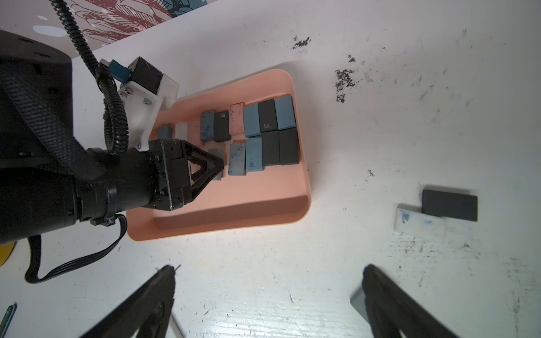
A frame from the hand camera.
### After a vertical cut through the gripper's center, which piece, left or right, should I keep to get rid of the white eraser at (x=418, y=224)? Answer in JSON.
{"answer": "left"}

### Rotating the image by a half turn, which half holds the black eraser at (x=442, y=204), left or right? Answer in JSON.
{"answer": "left"}

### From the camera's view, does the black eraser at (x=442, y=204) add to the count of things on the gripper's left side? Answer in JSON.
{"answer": "no"}

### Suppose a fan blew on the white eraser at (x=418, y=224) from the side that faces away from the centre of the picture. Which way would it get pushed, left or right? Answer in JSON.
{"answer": "left"}

